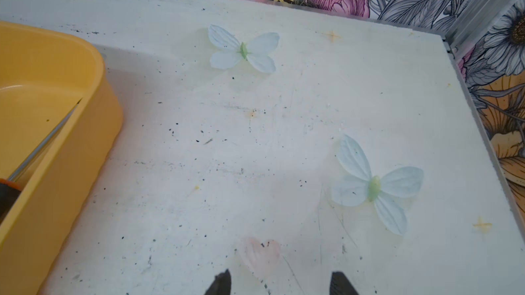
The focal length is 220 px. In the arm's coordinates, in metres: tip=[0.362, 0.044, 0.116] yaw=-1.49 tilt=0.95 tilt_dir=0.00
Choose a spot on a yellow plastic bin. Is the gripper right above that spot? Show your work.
Yellow plastic bin: pixel (34, 68)
Where the gripper would land: (264, 281)
Offset right in the picture ≈ -0.239 m
Offset up in the picture ≈ 0.182 m
Picture right, in the arm's axes = (cos(yaw), sin(yaw)) = (cos(-1.49), sin(-1.49)) = (0.081, -0.997)
Picture up, in the arm's axes = (-sin(yaw), cos(yaw)) = (0.997, 0.081)
Move = offset right × picture right + offset up × picture up = -0.239 × (0.081, -0.997) + 0.182 × (0.997, 0.081) = (0.162, 0.253) m
New position = tip + move = (0.362, 0.044) + (0.162, 0.253) = (0.524, 0.297) m
Length of the move = √(0.162² + 0.253²) = 0.300 m
Lined up (within 0.02 m)? 0.300 ≥ 0.02, so no
